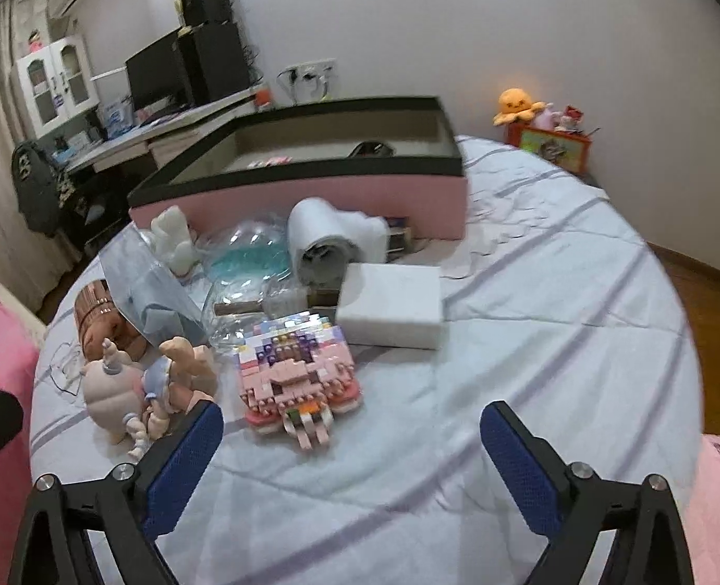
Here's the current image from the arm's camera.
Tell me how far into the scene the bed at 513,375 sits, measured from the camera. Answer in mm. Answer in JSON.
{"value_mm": 132}

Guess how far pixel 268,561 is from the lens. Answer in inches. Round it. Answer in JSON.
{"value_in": 3}

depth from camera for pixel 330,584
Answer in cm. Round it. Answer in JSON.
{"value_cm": 8}

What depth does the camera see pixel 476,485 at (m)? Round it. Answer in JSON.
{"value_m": 0.10}

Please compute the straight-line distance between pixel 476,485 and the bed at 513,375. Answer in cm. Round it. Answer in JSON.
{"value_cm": 5}

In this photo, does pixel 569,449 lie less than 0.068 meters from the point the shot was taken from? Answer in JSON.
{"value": false}

